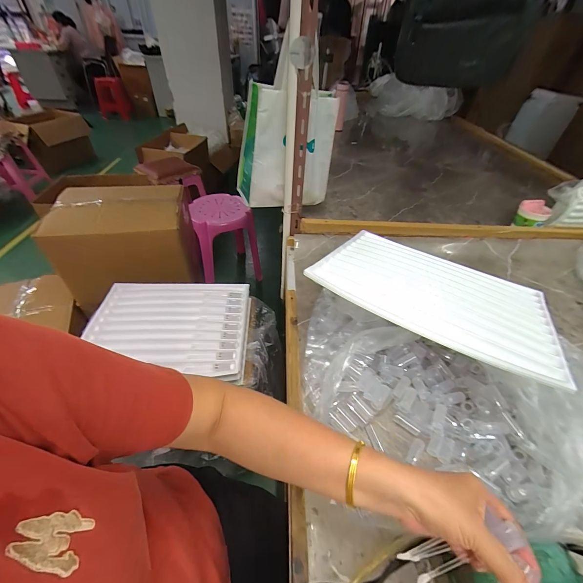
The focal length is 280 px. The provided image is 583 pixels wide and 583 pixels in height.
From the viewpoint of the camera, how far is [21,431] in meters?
0.158

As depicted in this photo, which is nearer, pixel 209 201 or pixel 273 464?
pixel 273 464

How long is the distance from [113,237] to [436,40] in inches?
41.02

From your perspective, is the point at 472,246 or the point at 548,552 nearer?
the point at 548,552

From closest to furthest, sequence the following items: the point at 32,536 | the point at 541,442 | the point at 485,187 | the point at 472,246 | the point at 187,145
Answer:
the point at 32,536, the point at 541,442, the point at 472,246, the point at 485,187, the point at 187,145

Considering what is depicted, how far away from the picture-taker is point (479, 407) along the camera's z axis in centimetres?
44.3

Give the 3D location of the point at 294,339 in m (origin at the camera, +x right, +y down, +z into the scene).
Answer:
(0.005, 0.093, 0.545)

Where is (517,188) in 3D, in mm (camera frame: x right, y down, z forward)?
(902, -413, 1110)

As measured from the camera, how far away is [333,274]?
503 mm

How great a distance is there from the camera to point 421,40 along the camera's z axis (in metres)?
0.477

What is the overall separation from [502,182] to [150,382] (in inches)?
55.31

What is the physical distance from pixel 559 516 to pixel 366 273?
38.9 cm

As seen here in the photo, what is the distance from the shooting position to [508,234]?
0.820m

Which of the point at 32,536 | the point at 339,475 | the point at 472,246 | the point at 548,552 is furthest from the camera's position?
the point at 472,246

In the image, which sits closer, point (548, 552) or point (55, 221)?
point (548, 552)

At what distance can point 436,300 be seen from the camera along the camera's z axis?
48.0 cm

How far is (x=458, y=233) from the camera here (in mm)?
810

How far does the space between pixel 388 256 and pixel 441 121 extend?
1.693 meters

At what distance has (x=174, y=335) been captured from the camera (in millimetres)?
705

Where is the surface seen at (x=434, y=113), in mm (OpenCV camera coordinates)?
(888, -1107, 1727)

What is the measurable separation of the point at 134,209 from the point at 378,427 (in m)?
1.060

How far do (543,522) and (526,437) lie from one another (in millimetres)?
140

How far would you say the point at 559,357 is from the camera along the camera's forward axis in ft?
1.280
